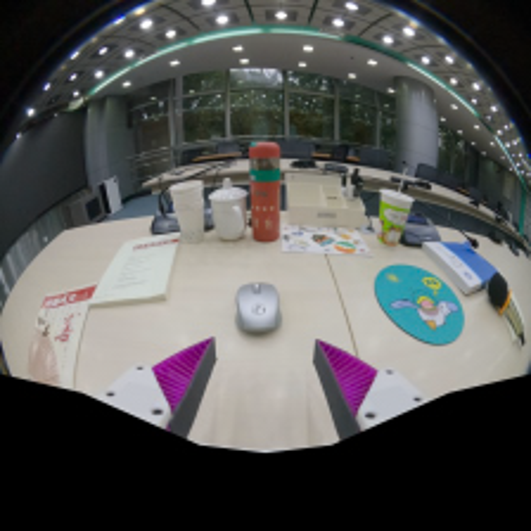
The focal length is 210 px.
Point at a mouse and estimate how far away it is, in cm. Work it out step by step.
Position in the image: (257, 302)
Opposite edges: (239, 309), (279, 306)
Size in pixels = sqrt((279 - 239)**2 + (309 - 306)**2) = 40 px
Physical size ~ 5.3 cm
Distance from the camera = focal length * physical size / size in pixels = 210 * 5.3 / 40 = 27.8 cm
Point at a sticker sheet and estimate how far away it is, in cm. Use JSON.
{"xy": [295, 238], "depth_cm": 49.7}
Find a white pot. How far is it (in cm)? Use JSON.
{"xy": [228, 202], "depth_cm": 41.9}
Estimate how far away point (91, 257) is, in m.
0.449
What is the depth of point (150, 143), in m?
3.973
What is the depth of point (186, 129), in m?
4.011
